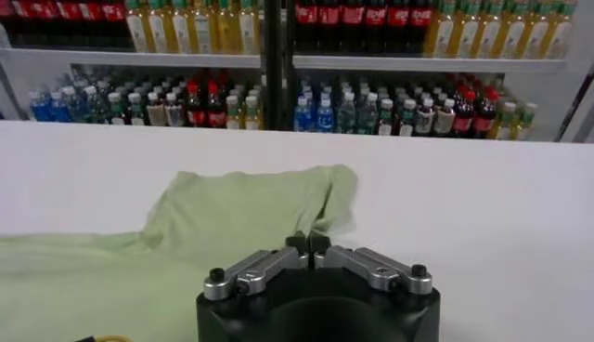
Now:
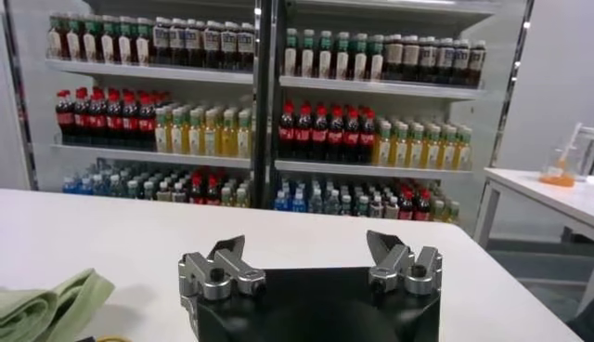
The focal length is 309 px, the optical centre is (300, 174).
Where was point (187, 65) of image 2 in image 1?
out of view
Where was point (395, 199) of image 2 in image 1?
[452, 102]
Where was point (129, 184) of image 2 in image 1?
[110, 97]
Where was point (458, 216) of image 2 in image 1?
[531, 122]
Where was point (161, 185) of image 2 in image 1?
[150, 97]
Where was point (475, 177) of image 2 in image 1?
[569, 69]
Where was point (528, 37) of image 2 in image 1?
out of view
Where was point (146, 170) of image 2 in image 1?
[131, 78]
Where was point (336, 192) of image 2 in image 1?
[374, 96]
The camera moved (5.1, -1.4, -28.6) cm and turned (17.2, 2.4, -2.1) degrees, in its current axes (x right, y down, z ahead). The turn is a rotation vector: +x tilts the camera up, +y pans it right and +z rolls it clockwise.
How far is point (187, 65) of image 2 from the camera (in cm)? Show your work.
Same point in image 1: out of view, so can't triangulate
Depth by eye ≈ 133.0 cm
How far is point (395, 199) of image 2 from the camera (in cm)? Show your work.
Same point in image 1: (452, 102)
Lens distortion: small
Without the rotation = (452, 102) rotated by (-17.2, -2.4, 2.1) degrees = (434, 202)
Disparity in x = 434 − 395 = 39 px
Pixels from centre = 434 − 300 = 134 px
Depth = (focal length × move right − pixels from centre × move ahead) ÷ disparity = (309 × 5.1 − 134 × (-28.6)) ÷ 39 = (1575.9 − (-3832.4)) ÷ 39 = 5408.3 ÷ 39 = 138.7 cm
